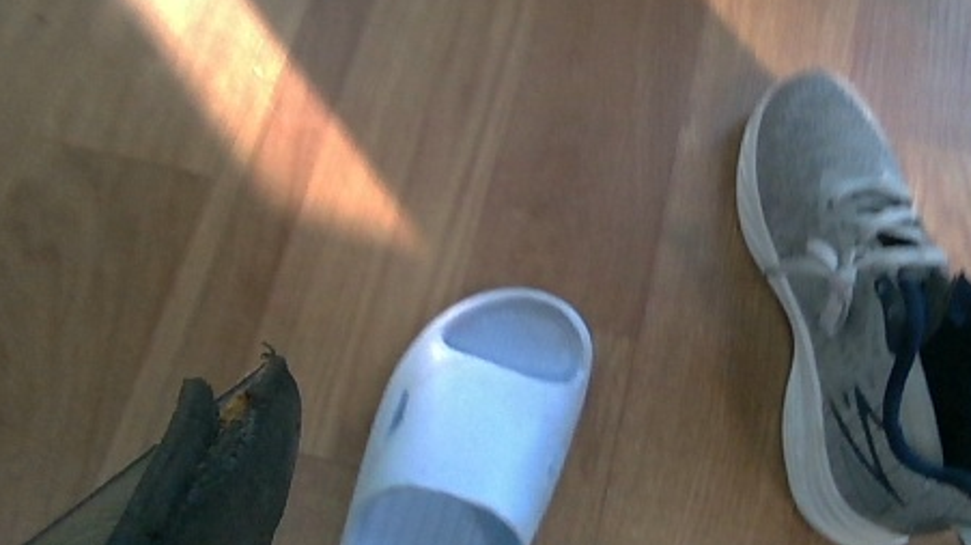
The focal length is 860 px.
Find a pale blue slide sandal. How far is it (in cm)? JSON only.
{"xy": [440, 498], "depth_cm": 44.6}
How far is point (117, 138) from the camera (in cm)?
52.2
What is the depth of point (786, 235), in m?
0.49
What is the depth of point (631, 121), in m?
0.55
